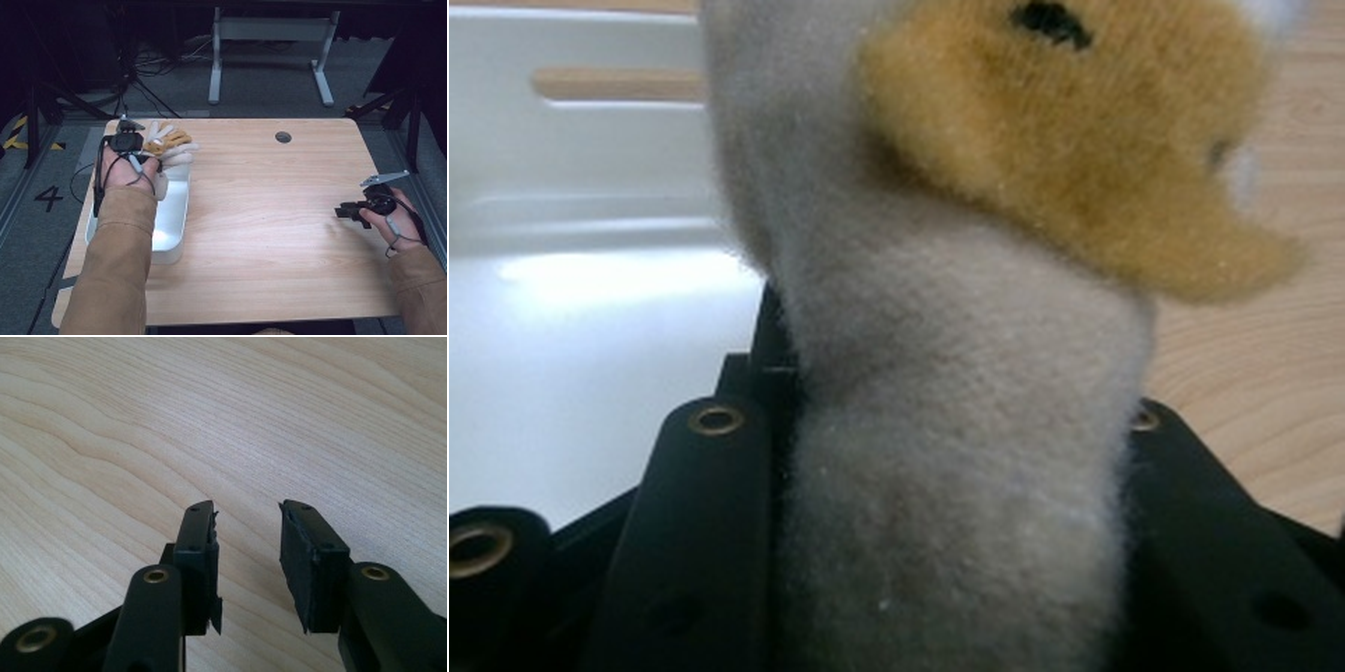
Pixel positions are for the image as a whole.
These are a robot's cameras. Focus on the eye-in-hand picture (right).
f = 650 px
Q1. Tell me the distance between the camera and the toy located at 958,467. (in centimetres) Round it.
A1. about 6 centimeters

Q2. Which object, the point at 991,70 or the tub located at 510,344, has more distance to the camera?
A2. the tub located at 510,344

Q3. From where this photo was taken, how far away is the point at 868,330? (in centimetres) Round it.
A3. about 7 centimeters

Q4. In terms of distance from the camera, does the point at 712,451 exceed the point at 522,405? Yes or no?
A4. no

